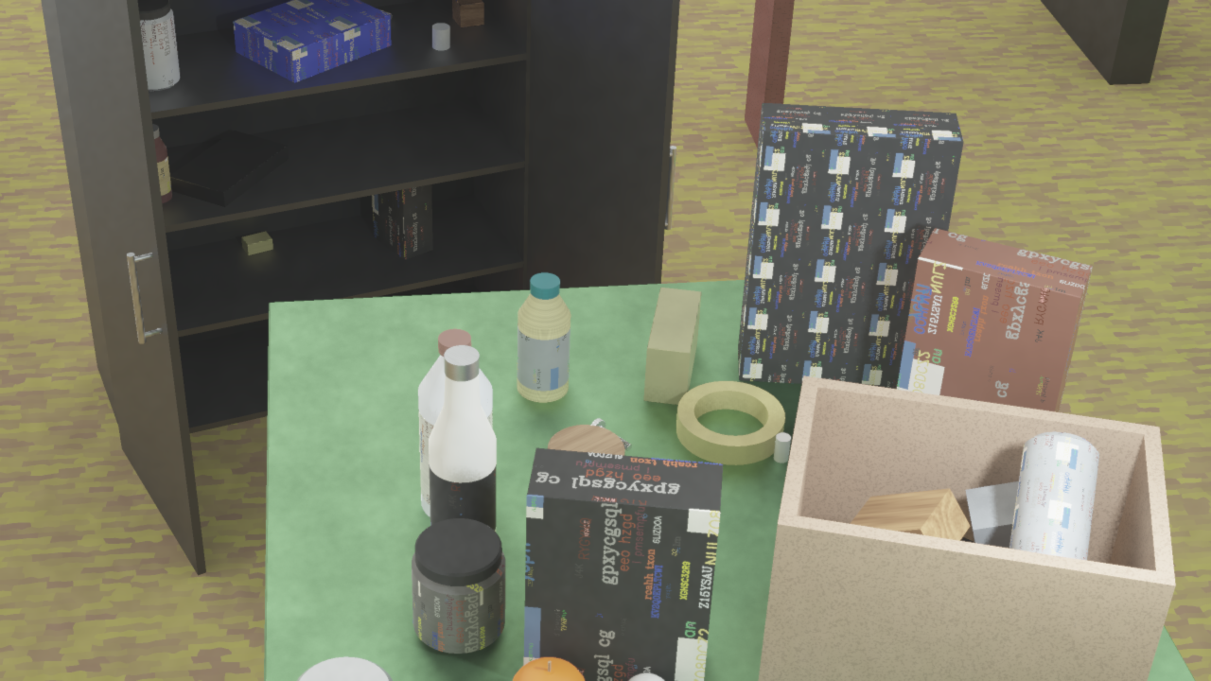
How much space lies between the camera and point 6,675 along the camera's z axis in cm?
262.0

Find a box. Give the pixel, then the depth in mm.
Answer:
(991, 323), 1690 mm

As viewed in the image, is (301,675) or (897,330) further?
(897,330)

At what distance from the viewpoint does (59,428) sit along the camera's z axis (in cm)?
310.1

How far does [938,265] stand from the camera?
1.680 meters

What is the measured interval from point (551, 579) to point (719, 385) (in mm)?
454

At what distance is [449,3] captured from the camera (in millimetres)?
3115

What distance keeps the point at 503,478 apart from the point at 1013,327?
1.681 ft

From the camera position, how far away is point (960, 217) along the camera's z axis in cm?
381.4

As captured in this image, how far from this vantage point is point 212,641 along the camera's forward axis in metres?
2.693

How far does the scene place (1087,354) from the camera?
3.409m

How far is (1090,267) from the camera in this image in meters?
1.682

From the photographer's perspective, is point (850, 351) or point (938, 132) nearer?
point (938, 132)

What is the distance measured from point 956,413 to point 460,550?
438mm

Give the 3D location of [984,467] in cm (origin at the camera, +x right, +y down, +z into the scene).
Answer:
(32.7, 11.0, 154.0)

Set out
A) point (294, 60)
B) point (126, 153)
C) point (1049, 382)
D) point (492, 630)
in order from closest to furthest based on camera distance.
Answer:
point (492, 630)
point (1049, 382)
point (126, 153)
point (294, 60)

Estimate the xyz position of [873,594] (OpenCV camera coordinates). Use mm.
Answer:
(210, 199, 1398)

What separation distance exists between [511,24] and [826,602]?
1.786 metres
